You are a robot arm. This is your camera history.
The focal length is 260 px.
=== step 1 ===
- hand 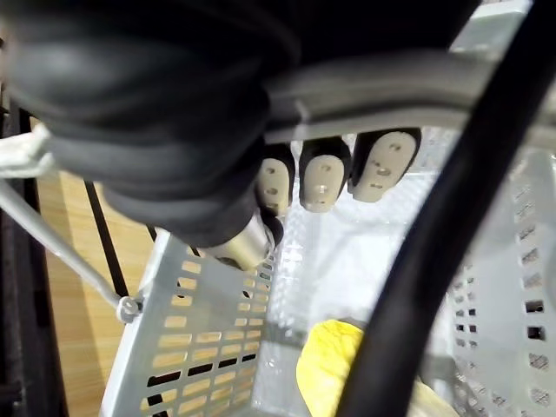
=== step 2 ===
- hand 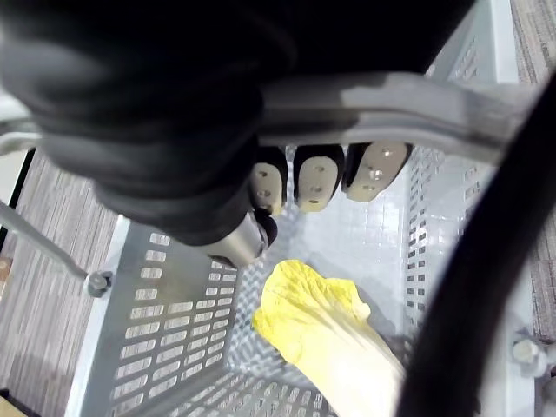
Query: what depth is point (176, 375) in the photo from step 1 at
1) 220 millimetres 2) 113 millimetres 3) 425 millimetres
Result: 1
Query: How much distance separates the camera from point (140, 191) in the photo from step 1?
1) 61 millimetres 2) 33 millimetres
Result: 1
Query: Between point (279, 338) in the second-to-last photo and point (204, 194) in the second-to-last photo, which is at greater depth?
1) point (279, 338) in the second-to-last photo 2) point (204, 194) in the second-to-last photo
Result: 1
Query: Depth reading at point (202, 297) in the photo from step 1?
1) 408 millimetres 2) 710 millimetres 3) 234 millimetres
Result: 3
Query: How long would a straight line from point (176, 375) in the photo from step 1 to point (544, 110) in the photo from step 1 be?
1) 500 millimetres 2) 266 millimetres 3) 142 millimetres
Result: 2
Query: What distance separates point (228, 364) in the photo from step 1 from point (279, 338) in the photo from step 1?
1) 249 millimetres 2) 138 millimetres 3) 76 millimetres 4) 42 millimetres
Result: 3
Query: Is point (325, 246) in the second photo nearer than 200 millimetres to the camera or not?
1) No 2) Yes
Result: 1
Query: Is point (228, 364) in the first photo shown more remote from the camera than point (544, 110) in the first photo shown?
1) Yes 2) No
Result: 1
